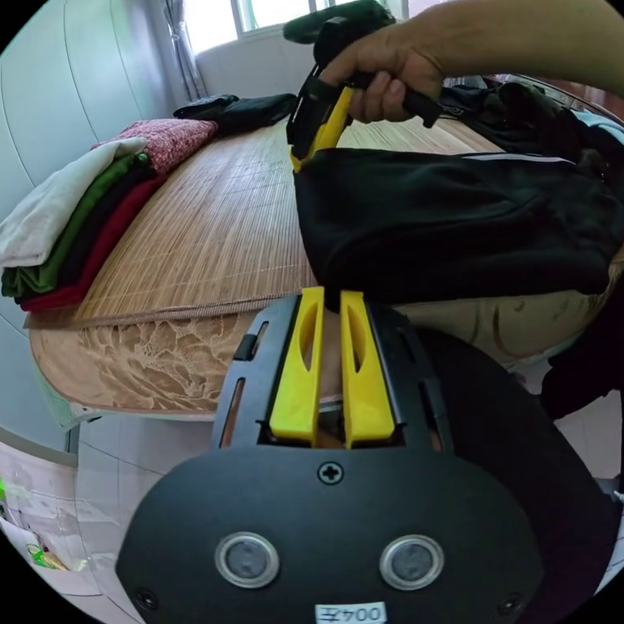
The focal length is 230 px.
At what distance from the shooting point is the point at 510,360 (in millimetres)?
270

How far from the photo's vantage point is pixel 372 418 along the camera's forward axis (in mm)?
66

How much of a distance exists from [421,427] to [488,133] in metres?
0.940

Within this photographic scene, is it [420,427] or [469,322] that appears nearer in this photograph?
[420,427]

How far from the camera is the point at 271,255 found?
26.7cm

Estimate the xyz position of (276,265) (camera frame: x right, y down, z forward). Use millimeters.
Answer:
(-41, -53, 256)

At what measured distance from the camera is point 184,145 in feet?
1.861

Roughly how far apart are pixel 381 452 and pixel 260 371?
49 millimetres

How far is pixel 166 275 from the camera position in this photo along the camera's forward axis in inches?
11.13

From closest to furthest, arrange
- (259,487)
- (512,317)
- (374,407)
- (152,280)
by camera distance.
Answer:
(259,487), (374,407), (512,317), (152,280)

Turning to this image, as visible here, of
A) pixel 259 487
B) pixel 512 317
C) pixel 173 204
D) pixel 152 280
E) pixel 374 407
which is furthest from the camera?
pixel 173 204

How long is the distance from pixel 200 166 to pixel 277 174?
33.2 cm

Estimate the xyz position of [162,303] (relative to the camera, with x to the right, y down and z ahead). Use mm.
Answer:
(-187, -8, 253)

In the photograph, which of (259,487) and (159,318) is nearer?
(259,487)

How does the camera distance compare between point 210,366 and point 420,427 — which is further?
point 210,366

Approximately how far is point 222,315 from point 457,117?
1115 mm

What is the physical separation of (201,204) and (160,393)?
342mm

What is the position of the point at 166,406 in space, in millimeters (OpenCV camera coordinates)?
(-229, 149, 303)

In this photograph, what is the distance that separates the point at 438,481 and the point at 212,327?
0.807 feet

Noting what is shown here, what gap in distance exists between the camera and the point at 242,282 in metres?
0.250

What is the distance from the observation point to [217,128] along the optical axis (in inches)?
27.56

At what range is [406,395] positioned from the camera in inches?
2.76

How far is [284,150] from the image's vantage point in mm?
484
